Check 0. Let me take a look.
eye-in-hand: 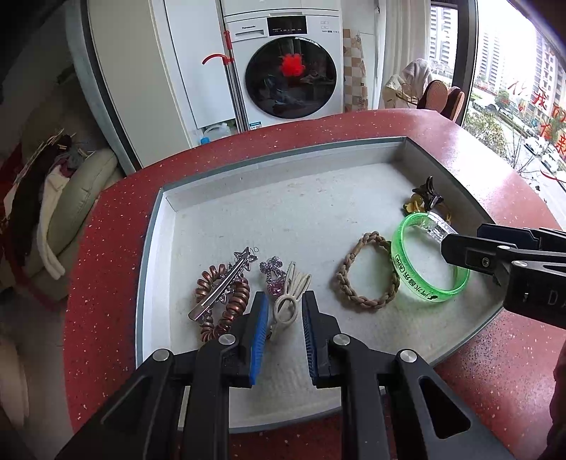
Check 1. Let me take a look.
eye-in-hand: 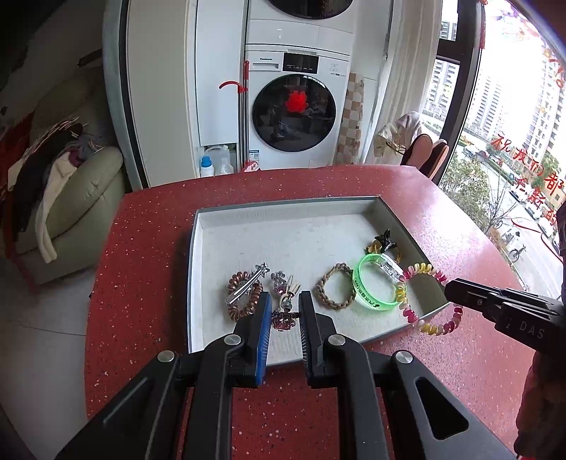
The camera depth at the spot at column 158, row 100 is 641 mm.
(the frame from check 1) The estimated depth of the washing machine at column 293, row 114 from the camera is 1092 mm.
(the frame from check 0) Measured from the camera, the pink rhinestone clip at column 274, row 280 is 147 mm away.
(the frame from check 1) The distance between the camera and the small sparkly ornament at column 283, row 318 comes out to 123 mm.
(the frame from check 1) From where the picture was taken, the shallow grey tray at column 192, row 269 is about 226 mm away.
